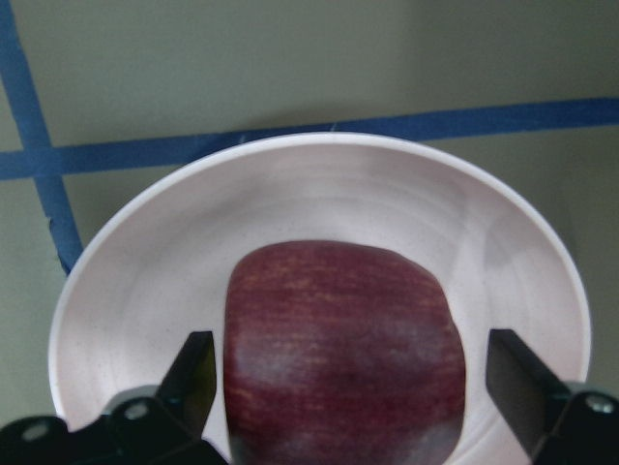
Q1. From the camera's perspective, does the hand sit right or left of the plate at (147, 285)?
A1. right

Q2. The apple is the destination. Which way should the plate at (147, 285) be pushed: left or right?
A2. right

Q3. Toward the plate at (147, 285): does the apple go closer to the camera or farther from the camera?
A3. farther

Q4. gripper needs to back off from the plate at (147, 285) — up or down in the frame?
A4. down

